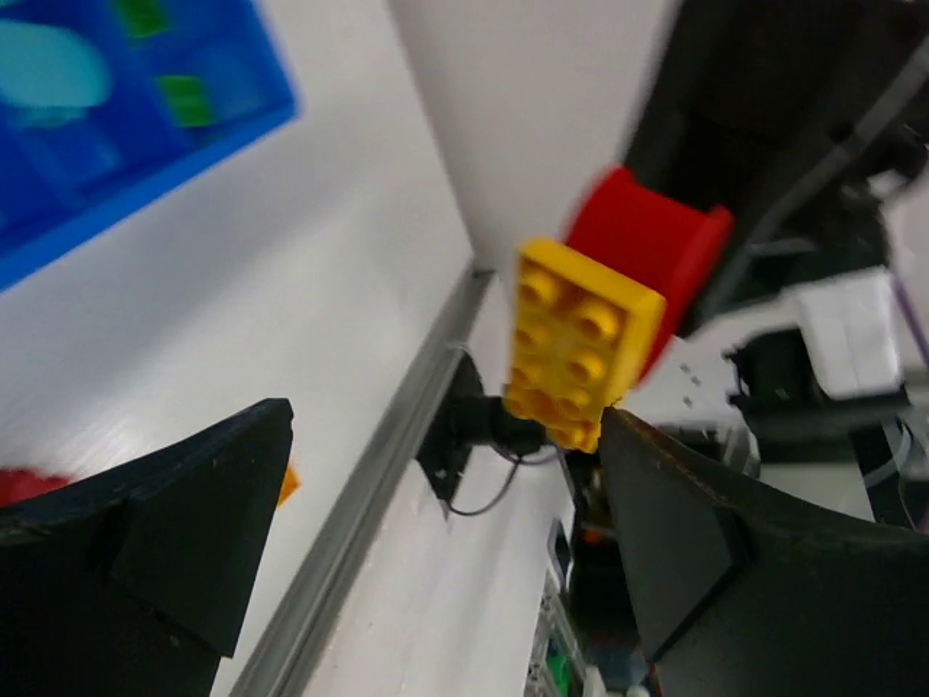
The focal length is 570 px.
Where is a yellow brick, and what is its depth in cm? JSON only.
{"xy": [585, 327], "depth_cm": 13.3}
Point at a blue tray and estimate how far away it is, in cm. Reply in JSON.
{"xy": [137, 93], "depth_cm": 31.0}
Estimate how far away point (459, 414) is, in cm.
71.1
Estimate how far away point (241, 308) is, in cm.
43.0
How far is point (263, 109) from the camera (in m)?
0.37
